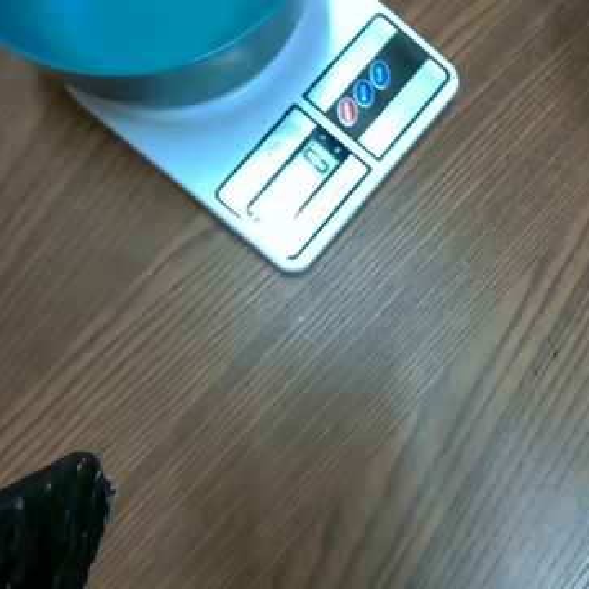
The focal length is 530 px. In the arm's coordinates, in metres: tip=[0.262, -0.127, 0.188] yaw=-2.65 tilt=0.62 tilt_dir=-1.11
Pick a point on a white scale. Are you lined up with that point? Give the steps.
White scale: pixel (283, 149)
Spot straight below the gripper: (356, 417)
Error right in the picture ~ -0.041 m
Error up in the picture ~ 0.142 m
Picture right, in the arm's axes = (cos(yaw), sin(yaw)) = (cos(-2.65), sin(-2.65)) = (-0.882, -0.472)
Picture up, in the arm's axes = (-sin(yaw), cos(yaw)) = (0.472, -0.882)
Move = error right * picture right + error up * picture up = -0.041 * (-0.882, -0.472) + 0.142 * (0.472, -0.882) = (0.103, -0.106) m
New position = tip + move = (0.262, -0.127) + (0.103, -0.106) = (0.365, -0.233) m
Distance to move = sqrt(0.103**2 + (-0.106)**2) = 0.148 m
Lined up (within 0.02 m)? 0.148 >= 0.02, so no
